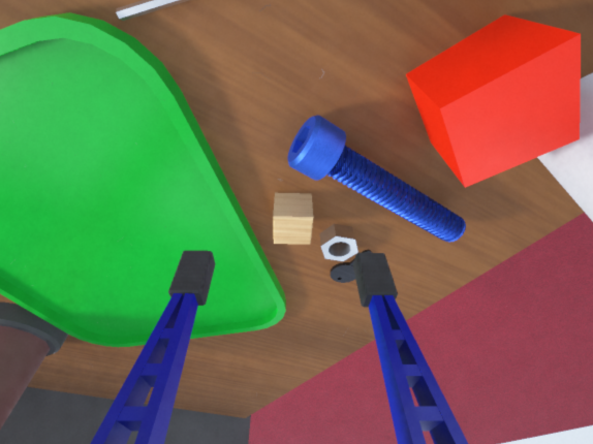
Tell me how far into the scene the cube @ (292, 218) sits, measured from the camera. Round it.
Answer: It's roughly 18 cm from the lens.
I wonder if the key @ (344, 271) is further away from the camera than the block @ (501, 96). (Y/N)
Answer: Y
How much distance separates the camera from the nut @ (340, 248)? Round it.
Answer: Estimated at 23 cm.
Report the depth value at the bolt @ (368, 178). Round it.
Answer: The bolt @ (368, 178) sits about 16 cm away.
